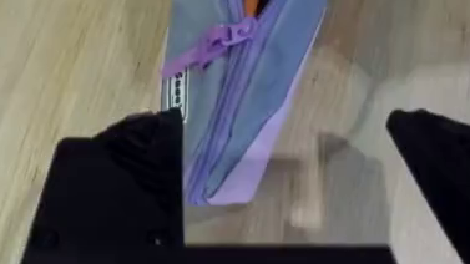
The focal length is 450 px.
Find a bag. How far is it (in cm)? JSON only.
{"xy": [235, 55], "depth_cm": 23.6}
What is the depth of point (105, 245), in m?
0.102
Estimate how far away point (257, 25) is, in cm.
23.6
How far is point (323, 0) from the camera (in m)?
0.262
